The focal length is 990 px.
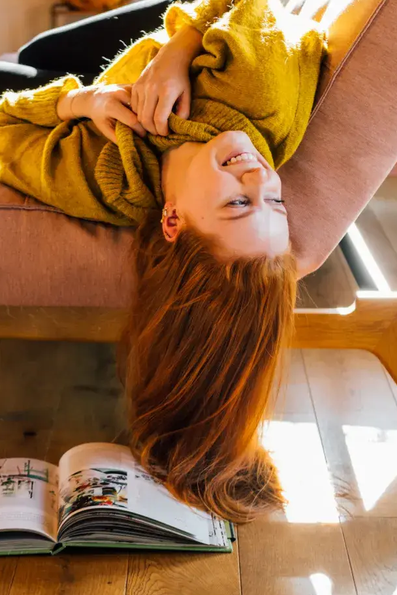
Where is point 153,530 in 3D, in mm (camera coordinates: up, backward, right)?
(-360, -1540, -69)

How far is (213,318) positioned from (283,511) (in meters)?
0.37

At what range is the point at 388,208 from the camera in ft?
11.2

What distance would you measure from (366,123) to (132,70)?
0.46 meters

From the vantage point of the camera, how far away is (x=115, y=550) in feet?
5.13

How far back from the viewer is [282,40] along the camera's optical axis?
1.67 metres

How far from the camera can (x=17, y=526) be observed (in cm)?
152

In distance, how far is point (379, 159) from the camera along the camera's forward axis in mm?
1735

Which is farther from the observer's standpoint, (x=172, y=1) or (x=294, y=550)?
(x=172, y=1)

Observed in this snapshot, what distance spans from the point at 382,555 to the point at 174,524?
32cm

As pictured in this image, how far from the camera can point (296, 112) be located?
1.67 metres

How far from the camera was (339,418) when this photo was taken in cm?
199

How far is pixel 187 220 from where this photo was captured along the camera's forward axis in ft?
5.09

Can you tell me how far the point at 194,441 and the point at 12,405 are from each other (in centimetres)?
54

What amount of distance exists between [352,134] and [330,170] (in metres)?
0.07

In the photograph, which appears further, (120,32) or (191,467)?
(120,32)

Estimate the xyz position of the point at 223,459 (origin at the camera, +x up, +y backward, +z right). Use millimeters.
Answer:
(-263, -1619, 41)

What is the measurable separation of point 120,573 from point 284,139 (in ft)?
2.46

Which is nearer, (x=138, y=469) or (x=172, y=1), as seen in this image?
(x=138, y=469)

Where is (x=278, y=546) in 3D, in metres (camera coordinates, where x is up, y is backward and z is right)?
(-0.39, -1.57, 0.12)

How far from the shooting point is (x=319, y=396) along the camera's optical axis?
82.1 inches
